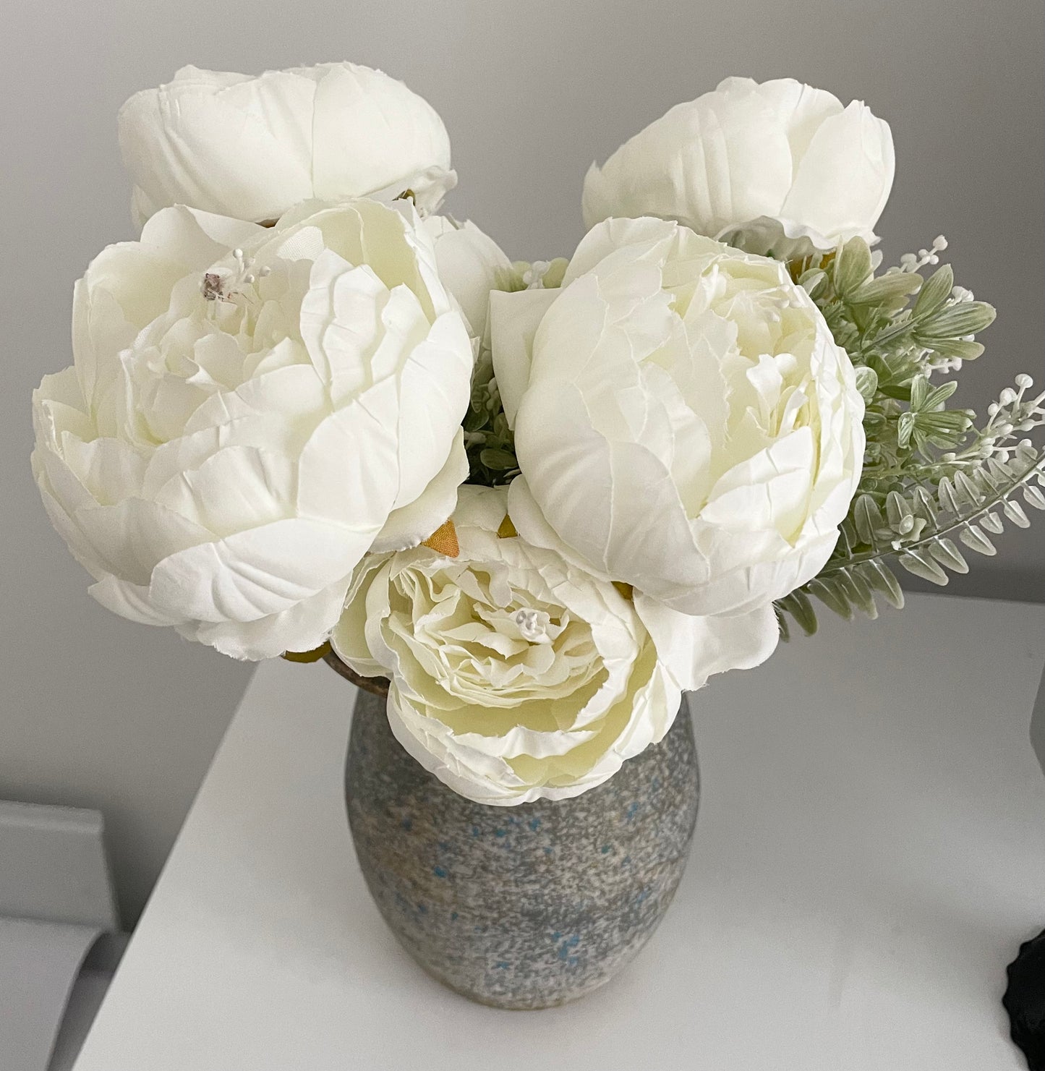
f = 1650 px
So how far away from us is the speckled ceramic vase in this picture in inches? Roughly is fine. about 24 in
Which is at a greater distance from the camera, the white peony flower located at column 255, row 419 or the green leaf located at column 957, row 320? the green leaf
How far away does pixel column 278, row 11 sit from the point where this was shot in inches? Roughly is fine. about 32 in
Okay, how far behind pixel column 416, row 174 does pixel column 980, row 183 sit in inches? Roughly is fine. about 10 in
For this image, determine the depth of the bouquet of artificial white flowers. (in inches) Roughly is fine. about 19 in
Estimate how far from the lens pixel column 642, row 445 is. (in inches) Roughly is fine. about 18 in
Estimate the distance that separates the speckled ceramic vase located at column 518, row 865 and the green leaf located at column 957, row 320. (in inches) Roughly is fine. about 10 in
